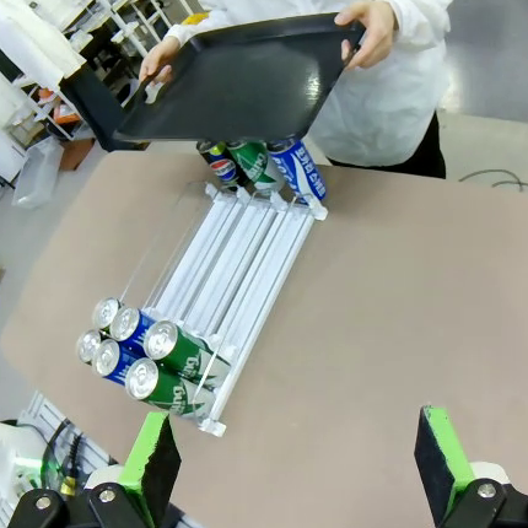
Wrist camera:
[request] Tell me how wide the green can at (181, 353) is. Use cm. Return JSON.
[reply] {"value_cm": 5}
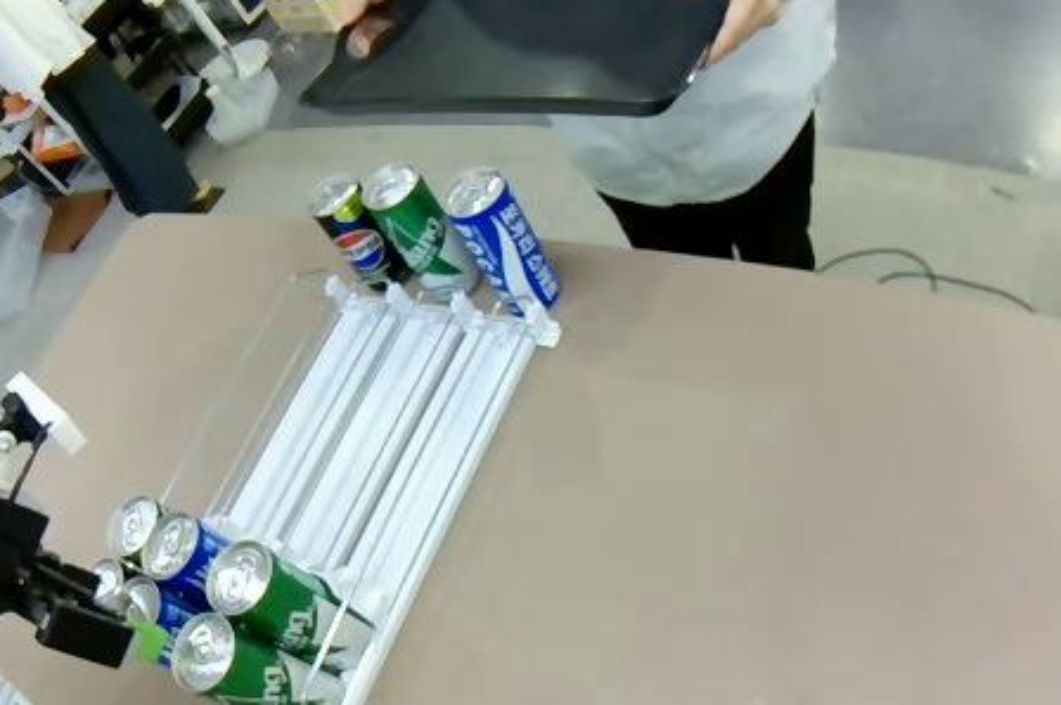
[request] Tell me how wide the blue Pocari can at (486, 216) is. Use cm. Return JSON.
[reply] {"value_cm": 5}
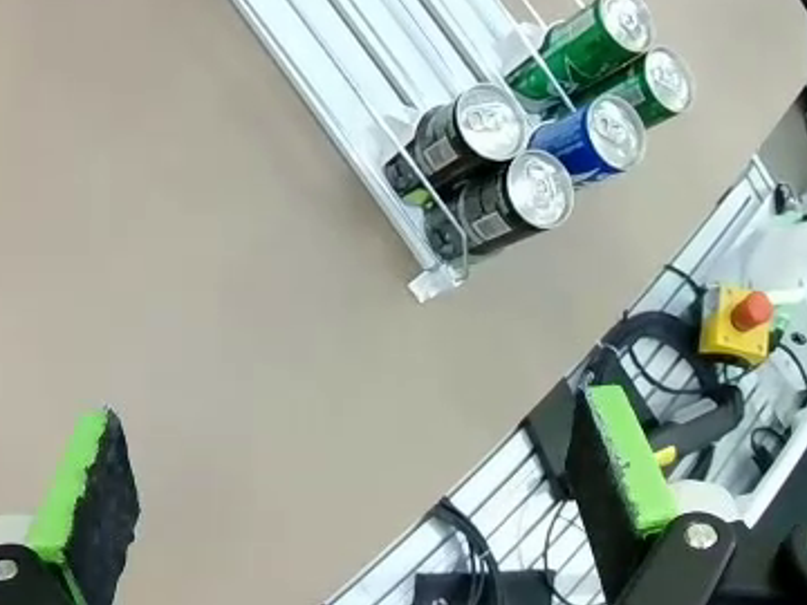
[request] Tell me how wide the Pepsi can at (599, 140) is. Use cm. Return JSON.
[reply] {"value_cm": 5}
